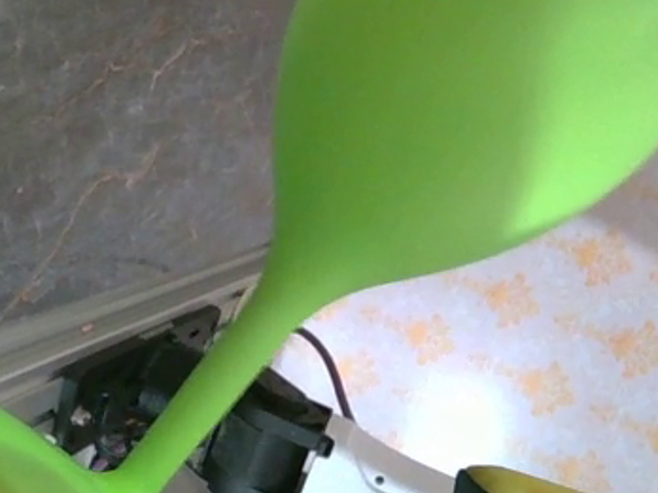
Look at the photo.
Taking depth into account, the surface at (464,104) and the surface at (252,17) are 41.6 cm apart.
The distance between the lens and the surface at (252,17) is 50.9 cm.
The surface at (375,110) sits 12.0 cm from the camera.
As for the surface at (464,104) and the surface at (577,244), the farther away is the surface at (577,244).
